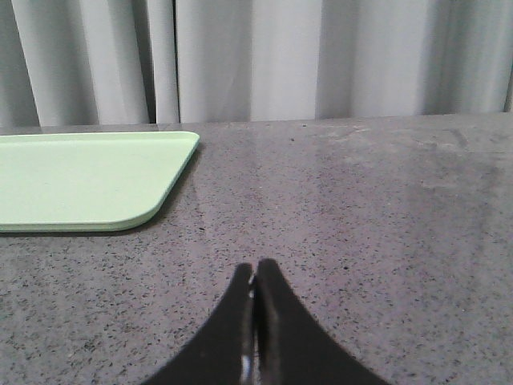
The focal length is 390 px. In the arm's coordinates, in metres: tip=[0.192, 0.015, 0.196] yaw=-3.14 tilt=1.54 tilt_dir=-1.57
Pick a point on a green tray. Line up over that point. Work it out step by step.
Green tray: pixel (80, 176)
Spot straight below the gripper: below the image
Offset right in the image ≈ -0.206 m
Offset up in the image ≈ 0.315 m
Image right, in the arm's axes = (cos(yaw), sin(yaw)) = (cos(-3.14), sin(-3.14)) = (-1.000, -0.002)
Image up, in the arm's axes = (-sin(yaw), cos(yaw)) = (0.002, -1.000)
Move = offset right × image right + offset up × image up = -0.206 × (-1.000, -0.002) + 0.315 × (0.002, -1.000) = (0.207, -0.315) m
Target = tip + move = (0.192, 0.015) + (0.207, -0.315) = (0.399, -0.300) m
Length of the move = √(0.207² + (-0.315)²) = 0.377 m
Already lined up (within 0.02 m)? 0.377 ≥ 0.02, so no
